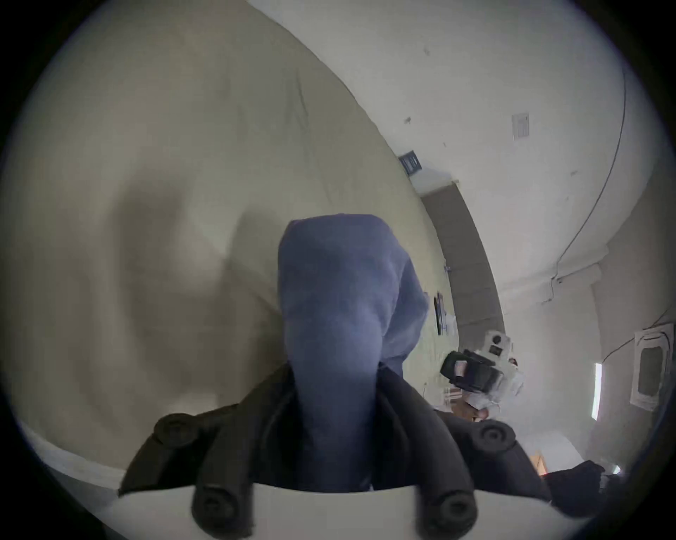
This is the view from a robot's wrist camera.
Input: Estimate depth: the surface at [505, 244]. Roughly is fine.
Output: 215 cm.
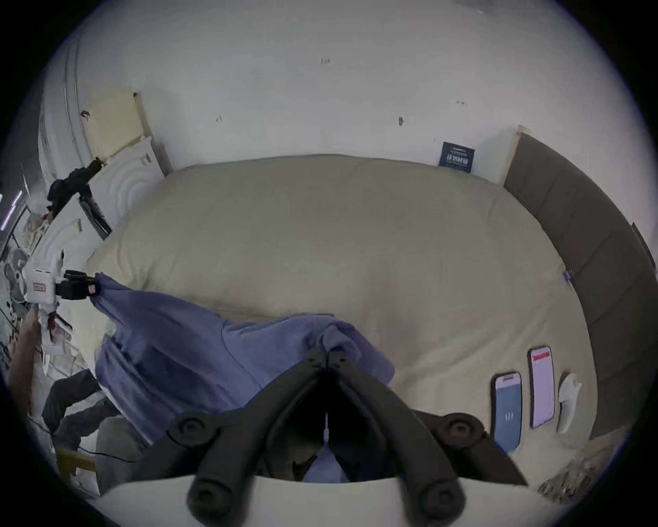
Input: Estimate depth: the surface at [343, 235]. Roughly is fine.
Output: 44 cm.
